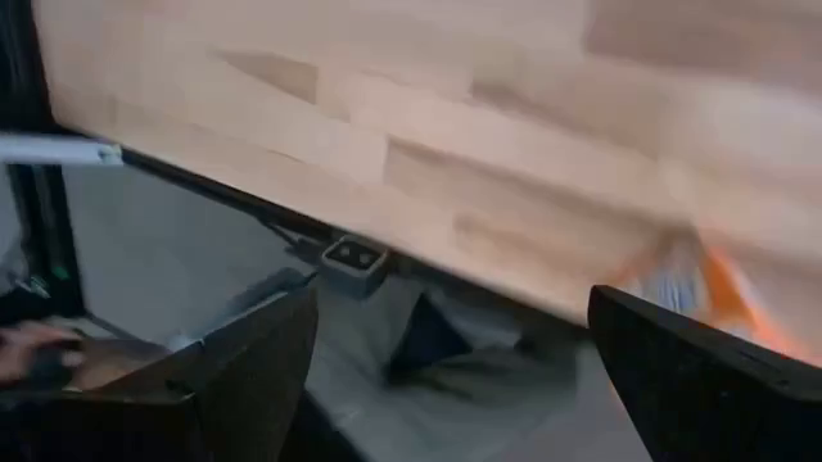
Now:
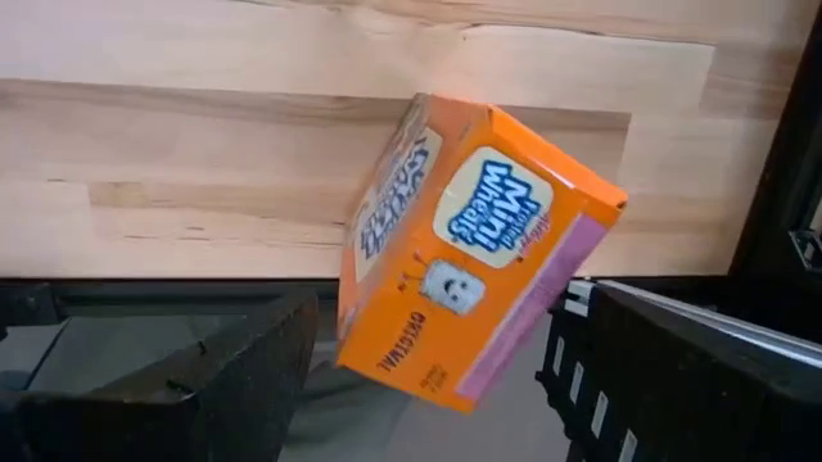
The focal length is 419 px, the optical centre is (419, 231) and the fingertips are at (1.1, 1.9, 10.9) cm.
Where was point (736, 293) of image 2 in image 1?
out of view
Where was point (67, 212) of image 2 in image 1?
[437, 223]
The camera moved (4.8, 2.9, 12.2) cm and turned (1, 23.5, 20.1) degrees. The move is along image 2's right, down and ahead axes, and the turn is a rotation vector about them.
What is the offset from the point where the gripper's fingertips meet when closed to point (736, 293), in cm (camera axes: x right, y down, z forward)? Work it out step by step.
In image 1: out of view, so can't triangulate
Depth by eye ≈ 25.4 cm
Right of the camera ≈ 19.5 cm
Down from the camera ≈ 3.8 cm
Offset = (right, down, depth) - fingertips = (19.5, 3.8, 25.4) - (1.1, 1.9, 10.9) = (18.4, 1.9, 14.5) cm
Between the fingers? no
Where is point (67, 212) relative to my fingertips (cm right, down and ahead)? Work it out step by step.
In image 1: (437, 223)
Lens distortion: small
With the camera's turn undone = (437, 223) rotated by (-1, -23.5, -20.1) degrees = (259, 256)
Disparity in x = 259 - 67 = 192 px
Pixels from centre = 259 - 419 = -160 px
Depth = (focal length · move right - pixels from centre · move ahead) / disparity = (419 · 4.8 - (-160) · 12.2) / 192 = (2011.2 - (-1952)) / 192 = 3963.2 / 192 = 20.6 cm
Right of the camera ≈ -17.6 cm
Down from the camera ≈ -0.9 cm
Offset = (right, down, depth) - fingertips = (-17.6, -0.9, 20.6) - (1.1, 1.9, 10.9) = (-18.7, -2.8, 9.7) cm
Between the fingers? no
